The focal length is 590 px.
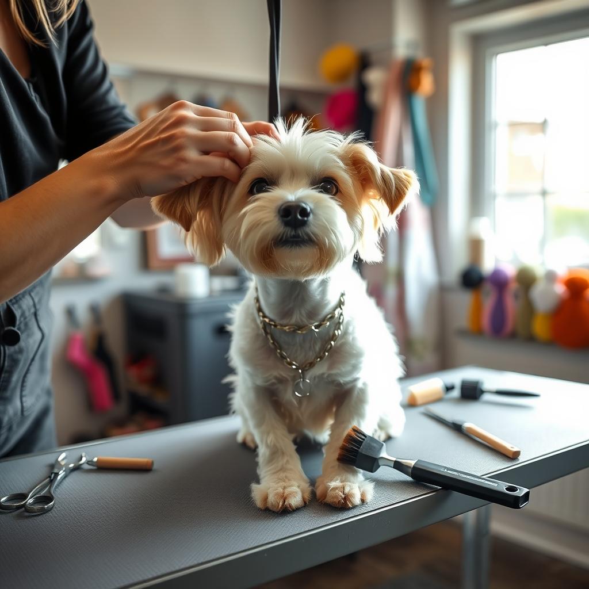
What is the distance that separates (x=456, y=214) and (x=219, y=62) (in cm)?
129

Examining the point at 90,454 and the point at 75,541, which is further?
the point at 90,454

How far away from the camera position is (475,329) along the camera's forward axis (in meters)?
2.52

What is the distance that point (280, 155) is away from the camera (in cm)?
85

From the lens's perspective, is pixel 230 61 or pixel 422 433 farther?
pixel 230 61

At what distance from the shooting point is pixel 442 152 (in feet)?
8.82

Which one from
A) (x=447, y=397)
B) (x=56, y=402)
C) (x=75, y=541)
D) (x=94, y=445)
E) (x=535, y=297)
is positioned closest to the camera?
(x=75, y=541)

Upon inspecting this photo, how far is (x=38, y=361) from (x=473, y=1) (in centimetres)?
235

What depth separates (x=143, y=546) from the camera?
2.26 ft

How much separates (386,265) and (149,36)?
1.40 m

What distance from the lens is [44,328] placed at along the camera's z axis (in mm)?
985

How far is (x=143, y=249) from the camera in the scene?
2.76 meters

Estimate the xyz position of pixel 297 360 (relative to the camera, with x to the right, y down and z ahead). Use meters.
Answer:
(0.00, 0.10, 0.90)

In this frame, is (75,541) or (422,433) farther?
(422,433)

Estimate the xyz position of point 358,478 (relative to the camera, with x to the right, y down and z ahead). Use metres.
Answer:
(0.09, 0.25, 0.82)

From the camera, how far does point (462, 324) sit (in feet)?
8.74

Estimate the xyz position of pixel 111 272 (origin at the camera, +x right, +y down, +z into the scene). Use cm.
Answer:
(-82, -10, 267)

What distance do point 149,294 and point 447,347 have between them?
136 cm

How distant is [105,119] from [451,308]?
1.98 meters

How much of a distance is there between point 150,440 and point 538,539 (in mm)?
1819

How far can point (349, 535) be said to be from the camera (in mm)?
724

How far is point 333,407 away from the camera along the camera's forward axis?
963 millimetres

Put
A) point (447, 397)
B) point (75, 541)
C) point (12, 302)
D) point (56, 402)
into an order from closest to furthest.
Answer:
point (75, 541)
point (12, 302)
point (447, 397)
point (56, 402)
